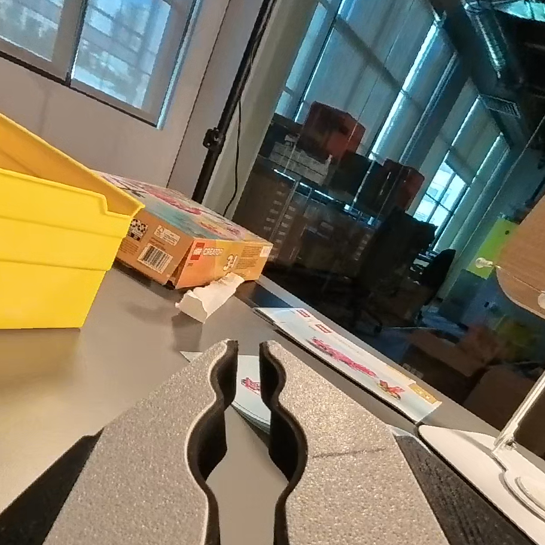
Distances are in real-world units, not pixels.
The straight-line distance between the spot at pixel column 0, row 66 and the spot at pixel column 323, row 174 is two hundred twenty-eight centimetres.
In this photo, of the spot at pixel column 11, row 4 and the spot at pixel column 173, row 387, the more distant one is the spot at pixel column 11, row 4.
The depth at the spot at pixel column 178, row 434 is nine centimetres.
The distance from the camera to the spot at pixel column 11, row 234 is twenty-eight centimetres.
